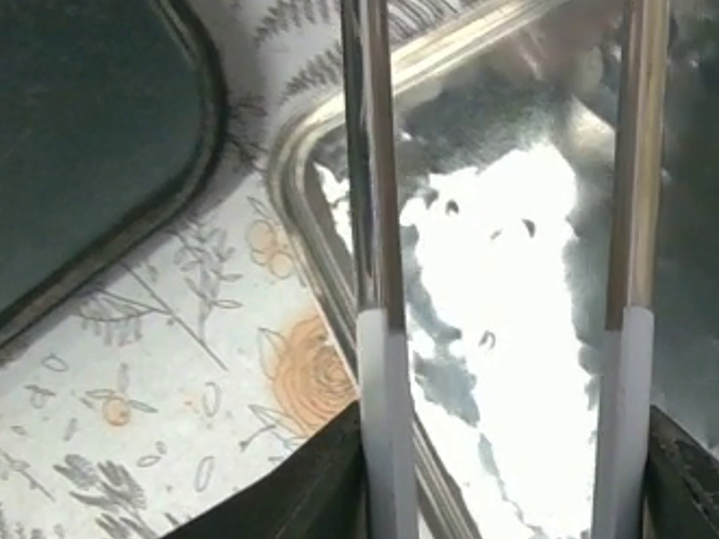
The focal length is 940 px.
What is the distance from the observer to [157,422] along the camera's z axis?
0.311 meters

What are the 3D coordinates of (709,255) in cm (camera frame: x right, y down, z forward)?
(9.5, -0.4, 24.5)

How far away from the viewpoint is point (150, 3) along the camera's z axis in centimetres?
29.3

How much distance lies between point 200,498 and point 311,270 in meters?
0.085

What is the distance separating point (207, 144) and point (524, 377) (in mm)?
110

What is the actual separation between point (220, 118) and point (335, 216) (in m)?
0.042

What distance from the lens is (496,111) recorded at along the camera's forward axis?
0.852ft

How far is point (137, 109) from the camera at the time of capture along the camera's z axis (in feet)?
0.979

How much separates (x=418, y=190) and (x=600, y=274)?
57 mm

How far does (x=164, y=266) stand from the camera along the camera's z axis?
303mm

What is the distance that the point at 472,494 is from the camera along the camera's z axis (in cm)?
27.5

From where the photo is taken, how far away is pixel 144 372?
31.0 centimetres

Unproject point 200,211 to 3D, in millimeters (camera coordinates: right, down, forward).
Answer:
(-47, -17, 297)

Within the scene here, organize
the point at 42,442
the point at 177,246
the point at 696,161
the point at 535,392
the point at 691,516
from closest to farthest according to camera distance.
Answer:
the point at 691,516 → the point at 696,161 → the point at 535,392 → the point at 177,246 → the point at 42,442

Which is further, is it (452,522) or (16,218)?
(16,218)

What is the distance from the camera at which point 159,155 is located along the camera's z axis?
29.8 cm

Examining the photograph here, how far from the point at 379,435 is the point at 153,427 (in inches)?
8.12

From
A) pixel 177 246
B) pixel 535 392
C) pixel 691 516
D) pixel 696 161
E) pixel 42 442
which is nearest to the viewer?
pixel 691 516

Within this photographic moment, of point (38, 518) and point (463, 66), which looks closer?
point (463, 66)

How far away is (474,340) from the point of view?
27.0 cm

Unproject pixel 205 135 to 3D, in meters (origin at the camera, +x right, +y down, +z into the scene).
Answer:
(-0.041, -0.037, 0.271)

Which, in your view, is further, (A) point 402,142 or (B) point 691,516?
(A) point 402,142

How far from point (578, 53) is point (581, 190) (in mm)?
37
